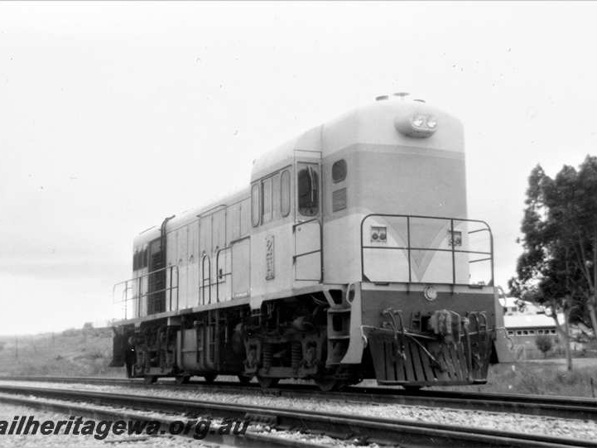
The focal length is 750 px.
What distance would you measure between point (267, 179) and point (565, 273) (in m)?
15.9

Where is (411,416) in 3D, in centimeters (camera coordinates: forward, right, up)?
(869, 131, -224)

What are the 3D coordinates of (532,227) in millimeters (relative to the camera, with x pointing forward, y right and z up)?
(26211, 8237, -117)

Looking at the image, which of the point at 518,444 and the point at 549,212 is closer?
the point at 518,444

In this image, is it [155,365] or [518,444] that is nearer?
[518,444]

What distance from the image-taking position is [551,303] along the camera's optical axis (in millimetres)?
26796

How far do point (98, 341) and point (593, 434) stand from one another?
50.2 metres

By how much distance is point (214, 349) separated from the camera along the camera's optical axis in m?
14.6

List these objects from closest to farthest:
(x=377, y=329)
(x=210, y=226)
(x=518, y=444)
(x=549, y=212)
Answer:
(x=518, y=444) → (x=377, y=329) → (x=210, y=226) → (x=549, y=212)

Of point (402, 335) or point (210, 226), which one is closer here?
point (402, 335)

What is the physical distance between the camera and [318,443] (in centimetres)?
686

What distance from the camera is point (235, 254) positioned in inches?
557

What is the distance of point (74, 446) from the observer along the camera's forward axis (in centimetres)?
769

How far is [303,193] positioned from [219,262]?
3.98 m

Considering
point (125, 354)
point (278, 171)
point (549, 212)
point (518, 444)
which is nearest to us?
point (518, 444)

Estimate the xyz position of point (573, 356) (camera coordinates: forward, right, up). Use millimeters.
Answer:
(52797, 19545, -9420)

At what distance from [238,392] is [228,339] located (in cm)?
140

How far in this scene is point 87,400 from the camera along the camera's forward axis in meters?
13.1

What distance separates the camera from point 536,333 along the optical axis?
72.9m

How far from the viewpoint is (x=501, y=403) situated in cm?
913

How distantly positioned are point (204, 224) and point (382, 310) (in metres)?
7.05

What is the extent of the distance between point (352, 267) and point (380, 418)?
12.0 feet

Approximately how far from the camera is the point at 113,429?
29.0 feet
